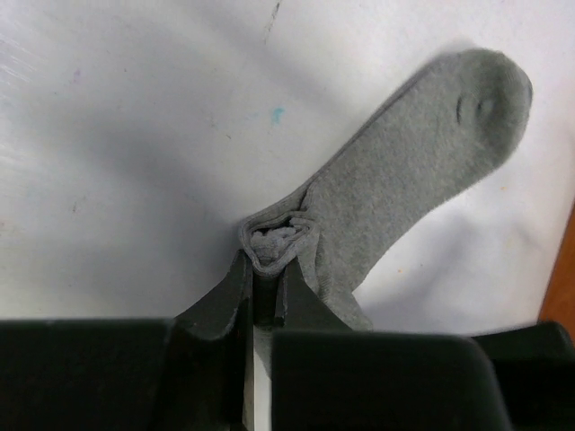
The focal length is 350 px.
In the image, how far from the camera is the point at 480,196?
24.9 centimetres

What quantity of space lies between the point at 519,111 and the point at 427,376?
19.6 cm

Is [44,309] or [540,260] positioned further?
[540,260]

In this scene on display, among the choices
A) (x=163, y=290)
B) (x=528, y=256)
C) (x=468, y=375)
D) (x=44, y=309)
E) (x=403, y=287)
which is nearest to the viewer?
(x=468, y=375)

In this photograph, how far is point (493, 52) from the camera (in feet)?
0.57

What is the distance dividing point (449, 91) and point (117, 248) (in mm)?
170

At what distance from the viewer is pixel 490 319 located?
0.35 m

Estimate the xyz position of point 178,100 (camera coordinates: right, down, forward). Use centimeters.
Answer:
(-3.7, -4.0, 12.0)

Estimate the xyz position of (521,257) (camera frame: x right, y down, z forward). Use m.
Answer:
(0.225, 0.038, 0.333)

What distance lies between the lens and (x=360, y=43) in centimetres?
14.8

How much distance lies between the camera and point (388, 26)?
15.2 centimetres

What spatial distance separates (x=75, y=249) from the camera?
12.2cm

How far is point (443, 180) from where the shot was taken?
0.650 feet

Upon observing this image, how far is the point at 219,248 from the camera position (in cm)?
15.3

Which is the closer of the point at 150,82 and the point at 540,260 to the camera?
the point at 150,82

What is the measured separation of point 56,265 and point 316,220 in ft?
0.35

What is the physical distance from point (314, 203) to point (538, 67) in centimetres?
18.3

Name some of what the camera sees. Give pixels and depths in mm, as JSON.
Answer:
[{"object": "grey sock", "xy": [405, 179], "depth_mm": 189}]
